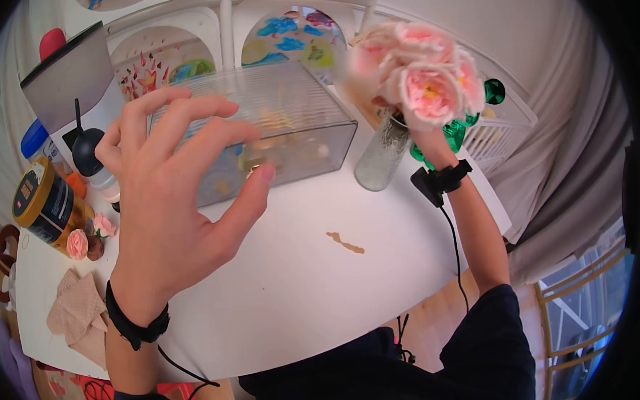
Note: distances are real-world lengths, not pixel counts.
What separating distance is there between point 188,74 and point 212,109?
58.6 centimetres

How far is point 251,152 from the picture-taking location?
1.124 feet

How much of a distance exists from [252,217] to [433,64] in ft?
0.749

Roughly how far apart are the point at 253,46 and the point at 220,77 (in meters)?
0.142

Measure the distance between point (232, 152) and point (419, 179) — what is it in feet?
1.015

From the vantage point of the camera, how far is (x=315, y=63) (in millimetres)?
688

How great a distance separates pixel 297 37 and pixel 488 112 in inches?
32.79

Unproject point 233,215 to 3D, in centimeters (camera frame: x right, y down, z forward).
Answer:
(-5.2, 0.9, 12.8)

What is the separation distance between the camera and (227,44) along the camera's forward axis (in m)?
0.496

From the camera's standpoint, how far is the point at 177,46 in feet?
1.367

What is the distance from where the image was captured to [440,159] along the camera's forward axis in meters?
0.290

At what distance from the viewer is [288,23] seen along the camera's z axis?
551mm

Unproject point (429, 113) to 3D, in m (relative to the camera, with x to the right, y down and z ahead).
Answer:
(0.120, -0.091, 0.207)

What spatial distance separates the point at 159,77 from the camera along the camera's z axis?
45.8cm

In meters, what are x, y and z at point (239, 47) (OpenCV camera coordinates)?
(-0.234, -0.465, 0.528)

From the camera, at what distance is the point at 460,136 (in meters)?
0.429

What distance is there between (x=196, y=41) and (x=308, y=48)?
0.376 meters

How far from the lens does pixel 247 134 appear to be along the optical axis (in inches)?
5.56
